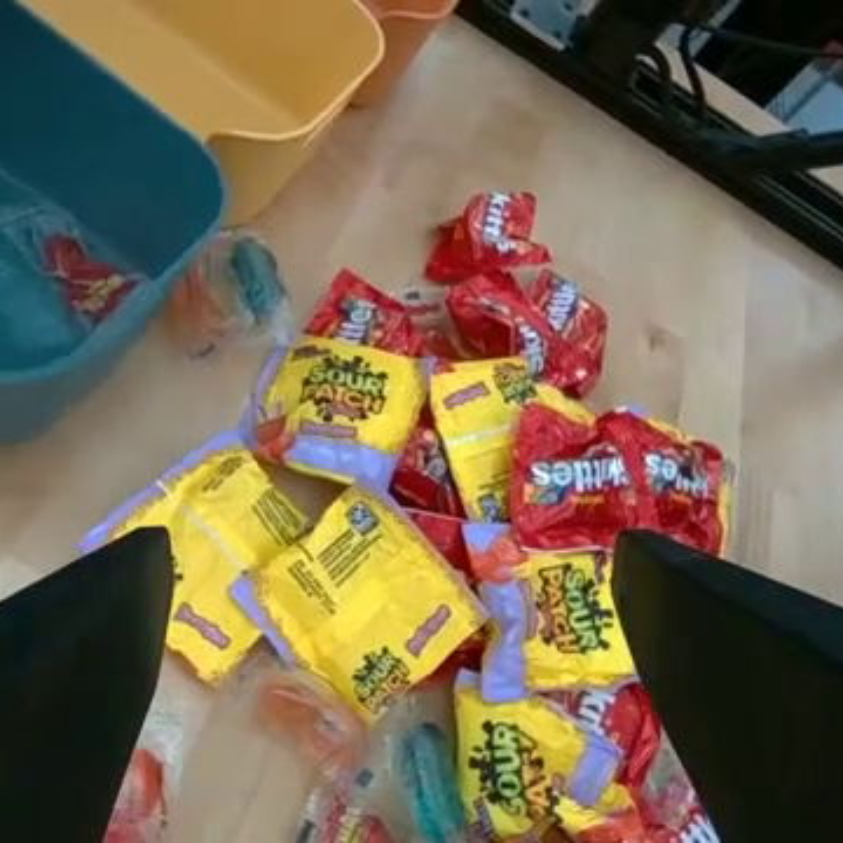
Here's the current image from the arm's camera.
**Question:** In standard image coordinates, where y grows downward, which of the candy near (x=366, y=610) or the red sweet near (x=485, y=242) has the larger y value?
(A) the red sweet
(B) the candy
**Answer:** (B)

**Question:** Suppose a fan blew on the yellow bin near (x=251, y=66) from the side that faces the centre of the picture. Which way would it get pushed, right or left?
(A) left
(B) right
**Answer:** (A)

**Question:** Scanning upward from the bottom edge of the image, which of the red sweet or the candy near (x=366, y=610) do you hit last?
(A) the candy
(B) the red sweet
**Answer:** (B)

